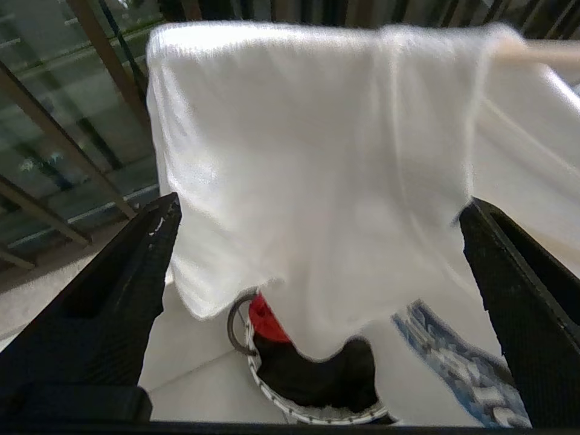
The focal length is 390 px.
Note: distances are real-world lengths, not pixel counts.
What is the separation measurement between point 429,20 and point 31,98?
75.8 centimetres

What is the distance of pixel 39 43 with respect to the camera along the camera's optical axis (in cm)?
52.4

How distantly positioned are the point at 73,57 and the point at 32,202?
32.8 centimetres

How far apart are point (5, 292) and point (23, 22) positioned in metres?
0.740

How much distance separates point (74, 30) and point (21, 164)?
28.9 cm

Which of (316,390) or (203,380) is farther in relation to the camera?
(203,380)

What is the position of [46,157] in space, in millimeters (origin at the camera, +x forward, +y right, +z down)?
(702, -438, -107)

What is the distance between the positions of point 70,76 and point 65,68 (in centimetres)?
1.5

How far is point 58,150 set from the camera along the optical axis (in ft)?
2.279

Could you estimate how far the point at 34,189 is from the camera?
2.474 ft

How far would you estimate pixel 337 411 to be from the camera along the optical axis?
0.777 m

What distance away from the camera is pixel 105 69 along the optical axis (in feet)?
1.984

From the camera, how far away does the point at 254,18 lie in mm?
647

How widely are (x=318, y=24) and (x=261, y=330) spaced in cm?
59.3

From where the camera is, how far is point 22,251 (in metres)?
0.908

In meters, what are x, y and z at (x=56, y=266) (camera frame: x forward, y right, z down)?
(0.968, -0.581, 0.121)

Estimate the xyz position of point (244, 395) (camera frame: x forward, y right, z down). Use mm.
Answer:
(1152, -133, 525)

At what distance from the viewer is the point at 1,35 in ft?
1.625

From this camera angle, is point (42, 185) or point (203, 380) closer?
point (42, 185)

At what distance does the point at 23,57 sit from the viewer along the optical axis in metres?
0.530
